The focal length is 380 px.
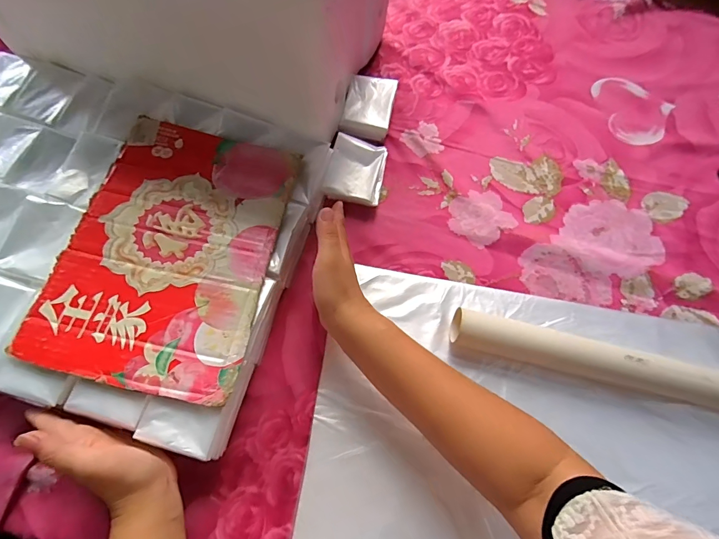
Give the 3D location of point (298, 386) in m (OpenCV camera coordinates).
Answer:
(-0.064, 0.121, 0.385)

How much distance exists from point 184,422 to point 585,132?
616 mm

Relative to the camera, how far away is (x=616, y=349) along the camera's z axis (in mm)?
391

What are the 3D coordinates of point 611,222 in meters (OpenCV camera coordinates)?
(0.320, -0.059, 0.489)

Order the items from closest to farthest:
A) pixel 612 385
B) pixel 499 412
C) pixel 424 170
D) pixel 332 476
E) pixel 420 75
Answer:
pixel 499 412, pixel 332 476, pixel 612 385, pixel 424 170, pixel 420 75

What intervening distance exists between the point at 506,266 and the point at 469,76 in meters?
0.31

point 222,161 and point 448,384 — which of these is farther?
point 222,161

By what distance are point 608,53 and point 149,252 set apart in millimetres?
721

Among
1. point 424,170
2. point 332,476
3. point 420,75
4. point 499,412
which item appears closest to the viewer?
point 499,412

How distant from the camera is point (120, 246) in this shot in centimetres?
36.7

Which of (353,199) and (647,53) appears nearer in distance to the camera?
(353,199)

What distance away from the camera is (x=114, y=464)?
0.27 m

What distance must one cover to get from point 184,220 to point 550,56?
0.60 m

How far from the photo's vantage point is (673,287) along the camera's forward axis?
0.46 meters

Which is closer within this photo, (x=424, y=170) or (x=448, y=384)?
(x=448, y=384)

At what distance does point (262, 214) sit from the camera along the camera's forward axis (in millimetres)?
396

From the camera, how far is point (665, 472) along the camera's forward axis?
0.39 m

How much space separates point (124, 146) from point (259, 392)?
0.31 meters

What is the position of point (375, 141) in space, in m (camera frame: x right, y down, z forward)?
(0.021, -0.171, 0.508)

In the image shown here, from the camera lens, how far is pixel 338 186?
464 millimetres

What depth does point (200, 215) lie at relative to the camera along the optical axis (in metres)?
0.39

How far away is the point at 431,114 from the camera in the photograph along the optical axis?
544 millimetres

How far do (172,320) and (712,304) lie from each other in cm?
60.0
